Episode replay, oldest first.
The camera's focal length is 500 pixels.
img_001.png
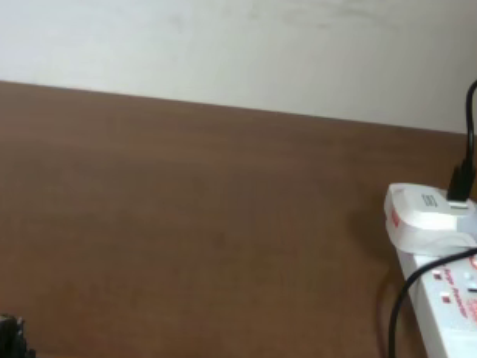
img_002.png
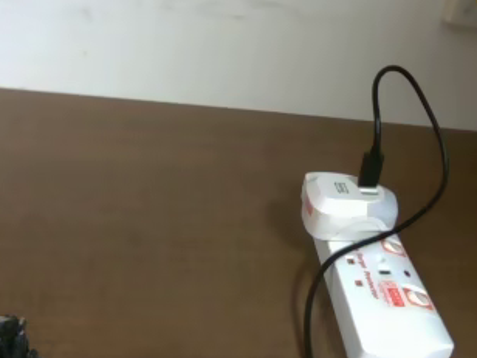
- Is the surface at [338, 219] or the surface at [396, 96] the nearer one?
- The surface at [338, 219].
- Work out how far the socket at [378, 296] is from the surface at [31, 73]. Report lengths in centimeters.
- 46.9 centimeters.
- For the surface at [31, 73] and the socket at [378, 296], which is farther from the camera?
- The surface at [31, 73].
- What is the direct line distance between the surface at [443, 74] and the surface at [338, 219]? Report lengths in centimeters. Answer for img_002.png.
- 37.2 centimeters.
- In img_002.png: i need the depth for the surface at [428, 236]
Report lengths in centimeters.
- 44.7 centimeters.
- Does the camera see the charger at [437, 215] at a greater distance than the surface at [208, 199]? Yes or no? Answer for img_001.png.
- No.
